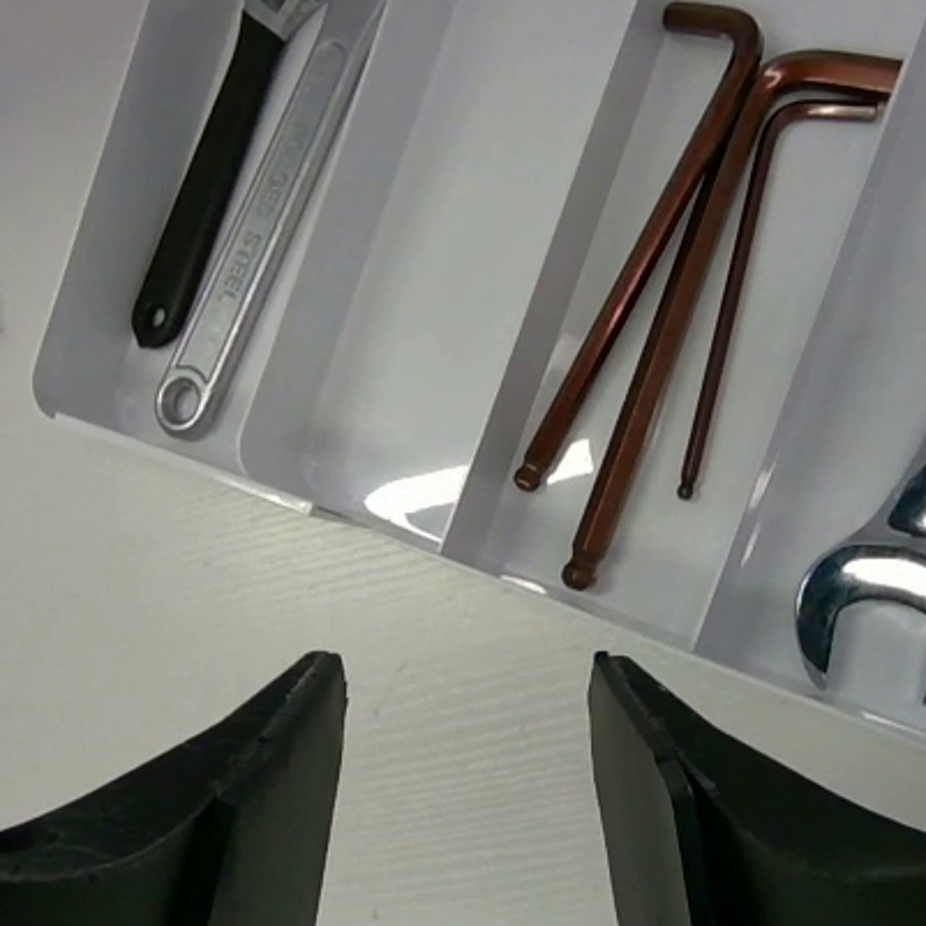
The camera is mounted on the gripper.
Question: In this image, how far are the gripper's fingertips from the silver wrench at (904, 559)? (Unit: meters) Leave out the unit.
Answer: 0.159

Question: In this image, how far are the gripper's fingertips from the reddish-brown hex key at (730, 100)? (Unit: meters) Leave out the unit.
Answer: 0.211

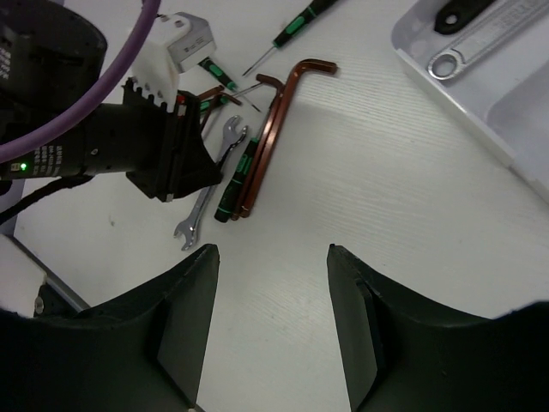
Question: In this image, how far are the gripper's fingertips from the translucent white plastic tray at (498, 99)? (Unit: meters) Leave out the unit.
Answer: 0.226

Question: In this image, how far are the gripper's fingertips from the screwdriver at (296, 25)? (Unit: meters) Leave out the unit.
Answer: 0.275

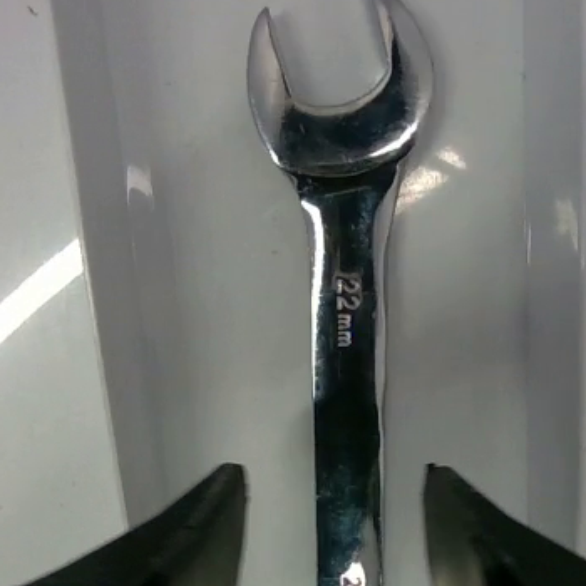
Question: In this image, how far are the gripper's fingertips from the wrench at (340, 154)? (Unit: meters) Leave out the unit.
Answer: 0.074

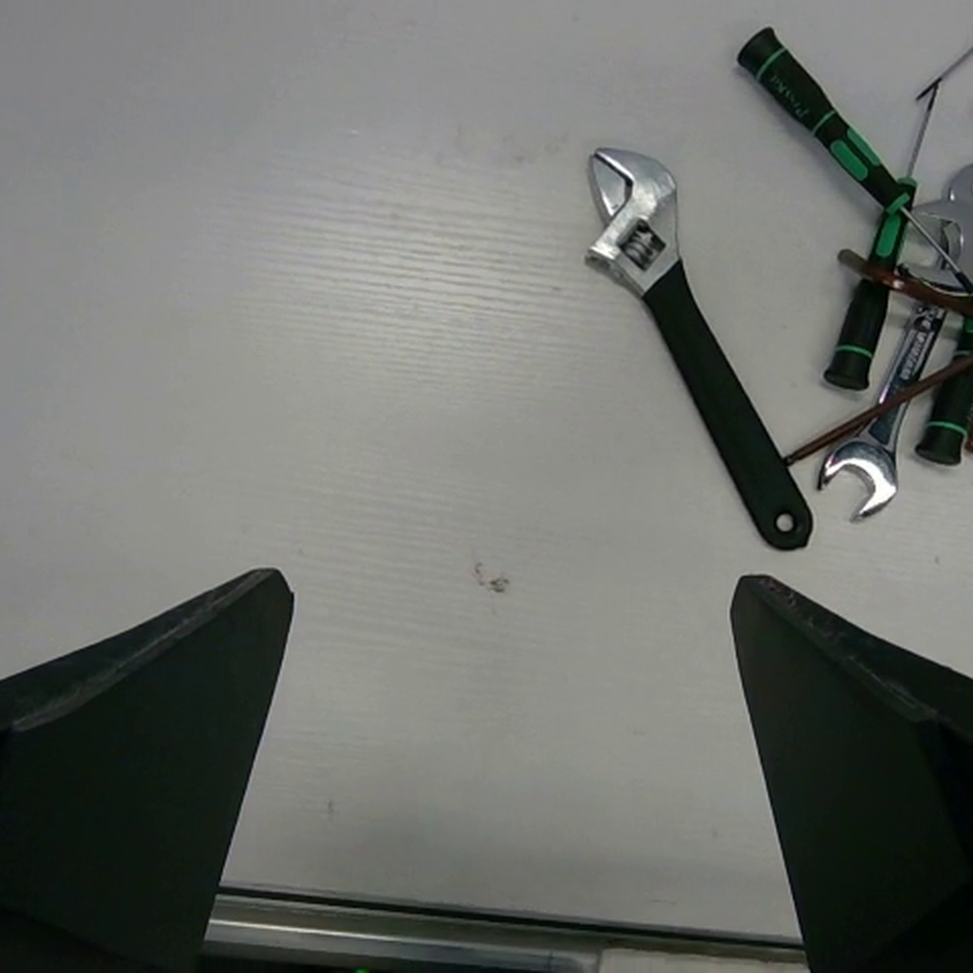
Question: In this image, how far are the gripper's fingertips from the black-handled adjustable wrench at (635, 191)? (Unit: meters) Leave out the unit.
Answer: 0.245

